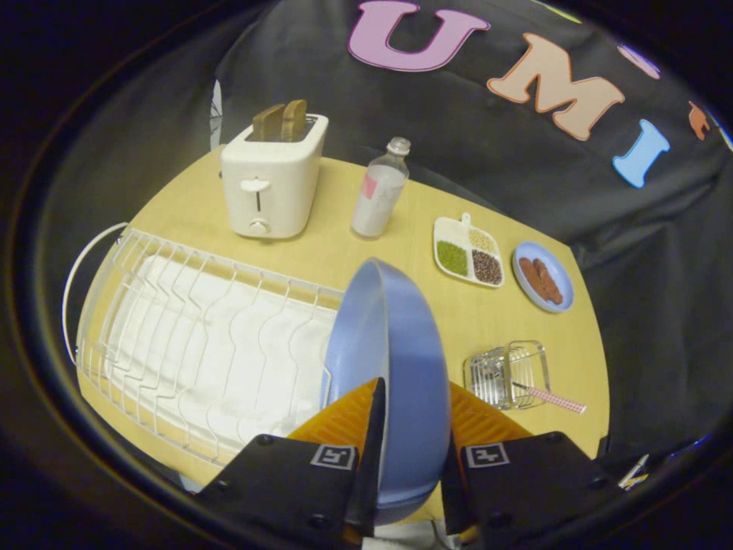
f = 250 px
Input: At what distance from the camera does point (434, 258) appear, in cm?
Output: 43.1 centimetres.
Input: Can you tell me whether the pink-checked-handled spoon located at (556, 399) or the white toaster located at (271, 183) is closer to the camera?
Output: The pink-checked-handled spoon.
Input: What distance separates point (337, 168) from the camera, in cm?
Output: 53.7 centimetres.
Input: Tell me how far into the scene point (331, 320) sits, measured from the camera. In cm, please.
Output: 31.6 centimetres.
Input: How far back from the lens is point (498, 276), in cm?
Output: 43.0 centimetres.
